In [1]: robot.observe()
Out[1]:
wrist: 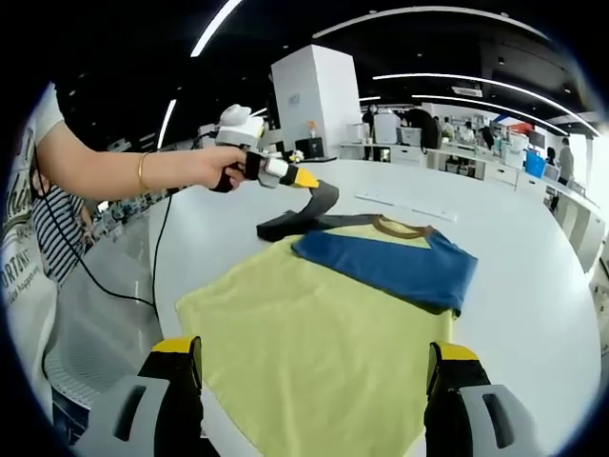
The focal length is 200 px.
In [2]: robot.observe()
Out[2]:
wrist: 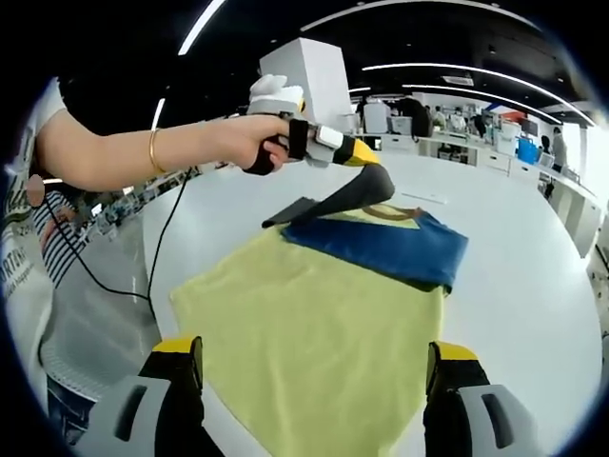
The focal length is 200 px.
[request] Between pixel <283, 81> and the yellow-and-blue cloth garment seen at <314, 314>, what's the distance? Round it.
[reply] 0.29 m
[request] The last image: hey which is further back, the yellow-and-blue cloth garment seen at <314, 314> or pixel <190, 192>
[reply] pixel <190, 192>
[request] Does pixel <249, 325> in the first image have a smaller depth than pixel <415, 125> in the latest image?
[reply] yes
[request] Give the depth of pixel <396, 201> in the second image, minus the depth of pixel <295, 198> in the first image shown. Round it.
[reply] -0.22 m
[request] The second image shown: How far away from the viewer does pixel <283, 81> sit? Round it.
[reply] 0.19 m
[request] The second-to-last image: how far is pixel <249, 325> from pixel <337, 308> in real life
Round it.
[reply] 0.11 m
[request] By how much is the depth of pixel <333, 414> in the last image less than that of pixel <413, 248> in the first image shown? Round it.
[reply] 0.19 m
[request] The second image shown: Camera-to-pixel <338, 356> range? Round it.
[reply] 0.17 m
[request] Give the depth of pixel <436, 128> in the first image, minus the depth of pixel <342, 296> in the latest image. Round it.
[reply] 1.41 m
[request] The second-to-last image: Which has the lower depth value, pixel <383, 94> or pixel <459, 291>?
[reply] pixel <459, 291>
